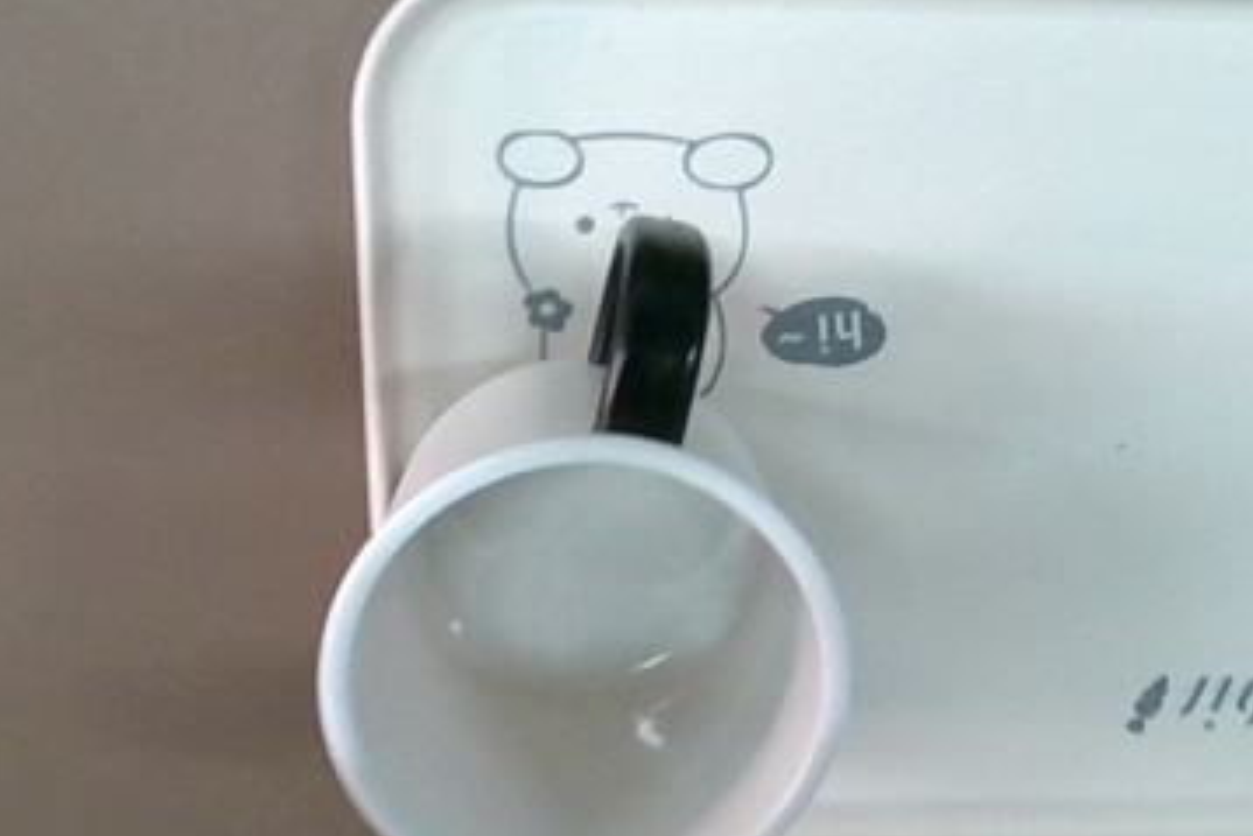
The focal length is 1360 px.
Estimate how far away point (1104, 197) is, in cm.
29.8
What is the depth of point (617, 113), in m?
0.288
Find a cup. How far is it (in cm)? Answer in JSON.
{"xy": [582, 669], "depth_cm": 32.4}
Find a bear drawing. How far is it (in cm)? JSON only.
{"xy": [575, 180], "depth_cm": 29.2}
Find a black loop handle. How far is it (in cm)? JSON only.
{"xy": [652, 316], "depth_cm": 23.2}
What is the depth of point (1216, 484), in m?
0.322
